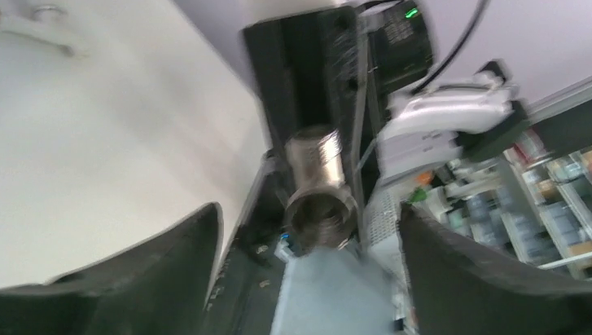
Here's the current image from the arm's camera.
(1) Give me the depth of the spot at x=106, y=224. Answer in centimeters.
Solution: approximately 40.0 centimeters
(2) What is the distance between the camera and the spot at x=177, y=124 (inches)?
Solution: approximately 21.8 inches
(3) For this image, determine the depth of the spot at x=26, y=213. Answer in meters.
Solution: approximately 0.345 meters
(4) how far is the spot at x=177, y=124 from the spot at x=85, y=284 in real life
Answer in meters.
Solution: approximately 0.514 meters
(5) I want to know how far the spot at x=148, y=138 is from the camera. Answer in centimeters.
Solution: approximately 49.9 centimeters
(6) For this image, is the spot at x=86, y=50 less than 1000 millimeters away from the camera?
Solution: yep
